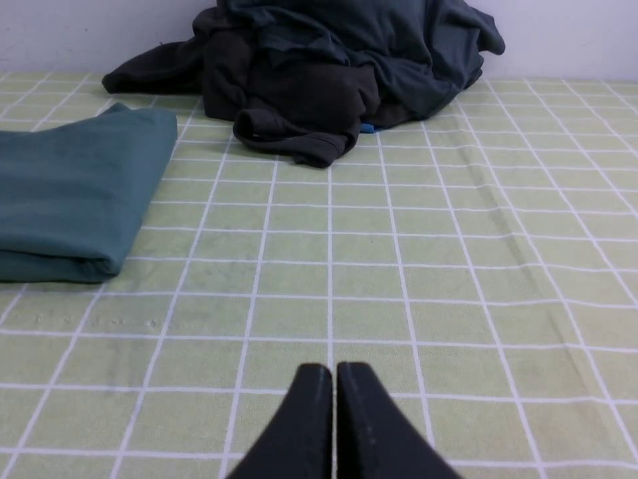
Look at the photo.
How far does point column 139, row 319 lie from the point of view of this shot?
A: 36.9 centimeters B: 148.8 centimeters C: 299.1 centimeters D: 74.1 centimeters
A
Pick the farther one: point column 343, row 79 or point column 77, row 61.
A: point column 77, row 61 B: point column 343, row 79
A
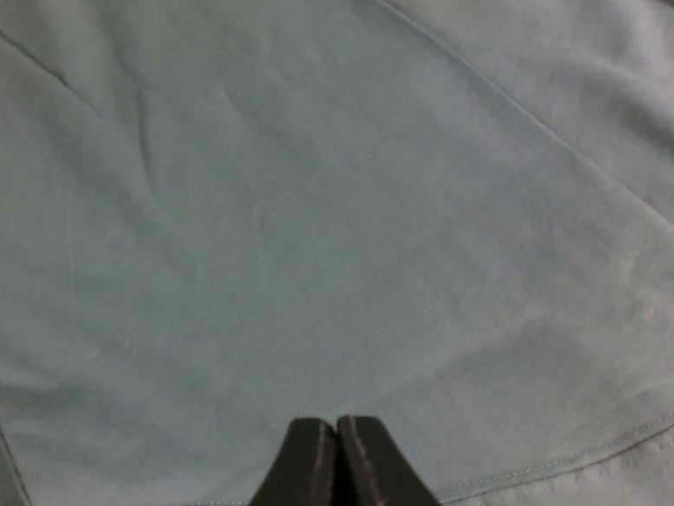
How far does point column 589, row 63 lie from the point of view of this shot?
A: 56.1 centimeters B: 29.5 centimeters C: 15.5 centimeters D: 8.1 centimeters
B
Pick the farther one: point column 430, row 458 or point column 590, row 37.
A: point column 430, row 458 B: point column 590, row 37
B
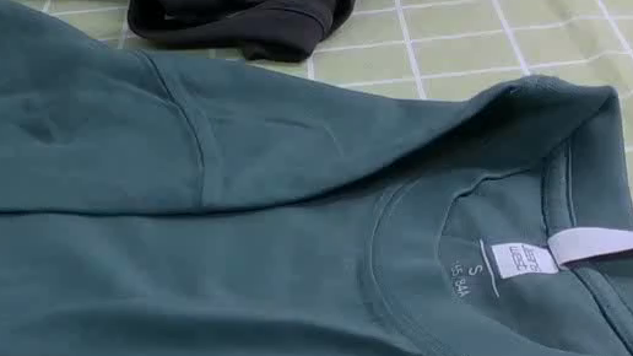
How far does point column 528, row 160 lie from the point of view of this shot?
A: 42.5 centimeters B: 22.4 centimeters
A
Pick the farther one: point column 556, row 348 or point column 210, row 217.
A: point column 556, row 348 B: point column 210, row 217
B
